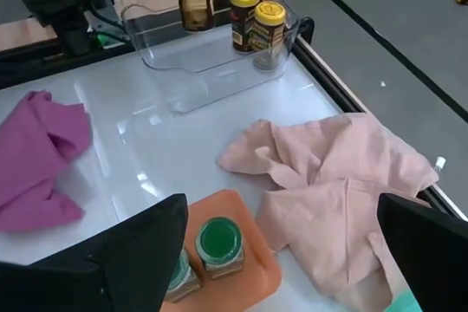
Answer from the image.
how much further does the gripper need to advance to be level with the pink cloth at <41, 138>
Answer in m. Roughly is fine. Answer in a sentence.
The gripper's remaining advance to be level with the pink cloth at <41, 138> is 0.27 metres.
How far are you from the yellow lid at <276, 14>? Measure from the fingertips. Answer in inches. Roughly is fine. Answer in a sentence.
The yellow lid at <276, 14> lies roughly 17 inches from the fingertips.
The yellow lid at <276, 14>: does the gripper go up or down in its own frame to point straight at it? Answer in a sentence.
To aim directly at the yellow lid at <276, 14>, the end effector must shift, in its own frame, up.
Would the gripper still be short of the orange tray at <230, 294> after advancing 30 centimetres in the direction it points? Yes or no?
No.
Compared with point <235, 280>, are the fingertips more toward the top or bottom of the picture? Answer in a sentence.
The fingertips are closer to the top edge than point <235, 280>.
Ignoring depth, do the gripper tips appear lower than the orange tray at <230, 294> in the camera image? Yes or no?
No.
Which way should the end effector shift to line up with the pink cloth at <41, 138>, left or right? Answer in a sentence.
To grasp the pink cloth at <41, 138>, the jaws have to slide left.
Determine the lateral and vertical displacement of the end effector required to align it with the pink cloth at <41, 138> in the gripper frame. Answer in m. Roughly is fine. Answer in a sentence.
To line the gripper up with the pink cloth at <41, 138> in its own frame, it should move 0.31 metres to the left and 0.05 metres down.
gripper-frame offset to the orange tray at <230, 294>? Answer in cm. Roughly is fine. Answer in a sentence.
Using the gripper's own axes, the move from the fingertips to the orange tray at <230, 294> is 4 centimetres to the left, 21 centimetres down and 16 centimetres forward.
